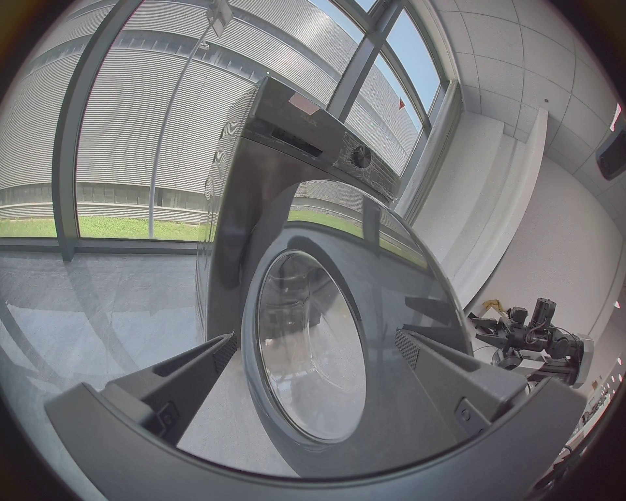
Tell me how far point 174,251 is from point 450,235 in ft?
10.426

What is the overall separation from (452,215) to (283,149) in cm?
277.5

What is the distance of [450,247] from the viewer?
2.108 m

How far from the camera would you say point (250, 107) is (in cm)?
22.7

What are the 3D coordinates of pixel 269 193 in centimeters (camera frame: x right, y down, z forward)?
(-8.9, -11.8, 33.6)

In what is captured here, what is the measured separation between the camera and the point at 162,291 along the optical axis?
638mm

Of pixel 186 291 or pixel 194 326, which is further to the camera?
pixel 186 291

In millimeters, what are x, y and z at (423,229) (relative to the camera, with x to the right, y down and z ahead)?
(1751, -317, 2350)

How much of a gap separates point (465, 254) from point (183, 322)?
124.73 inches

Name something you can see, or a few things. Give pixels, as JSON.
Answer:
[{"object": "door glass", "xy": [313, 345]}]

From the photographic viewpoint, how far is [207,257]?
0.375 m

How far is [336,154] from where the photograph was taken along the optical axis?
0.358 meters

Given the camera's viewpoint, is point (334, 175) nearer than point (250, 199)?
No

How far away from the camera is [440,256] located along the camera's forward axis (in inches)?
87.23

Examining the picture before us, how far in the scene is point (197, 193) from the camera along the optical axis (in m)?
0.860

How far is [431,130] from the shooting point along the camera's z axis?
160.7 centimetres

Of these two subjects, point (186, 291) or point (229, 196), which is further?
point (186, 291)

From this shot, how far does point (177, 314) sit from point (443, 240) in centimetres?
306.0
